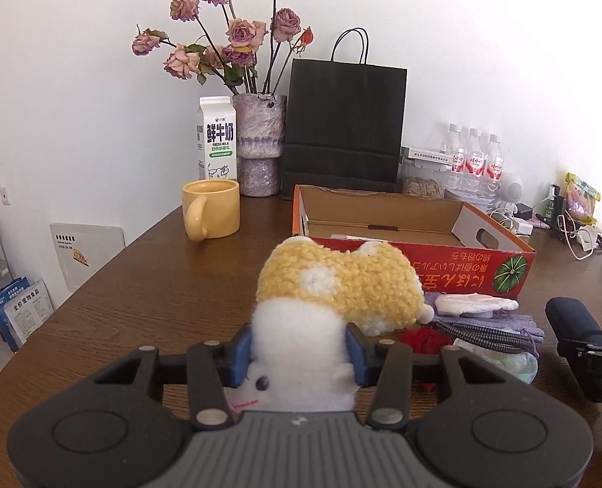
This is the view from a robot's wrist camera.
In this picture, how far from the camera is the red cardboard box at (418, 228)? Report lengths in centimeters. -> The camera is 54.0 cm from the red cardboard box at (418, 228).
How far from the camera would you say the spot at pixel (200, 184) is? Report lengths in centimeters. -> Around 49.7 cm.
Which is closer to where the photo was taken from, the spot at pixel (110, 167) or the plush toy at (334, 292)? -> The plush toy at (334, 292), it seems.
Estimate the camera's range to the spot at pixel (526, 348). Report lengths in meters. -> Depth: 0.177 m.
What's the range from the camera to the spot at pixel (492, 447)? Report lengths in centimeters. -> The camera is 4.0 cm from the spot at pixel (492, 447).
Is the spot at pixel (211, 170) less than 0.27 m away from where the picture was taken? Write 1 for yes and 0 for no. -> 0
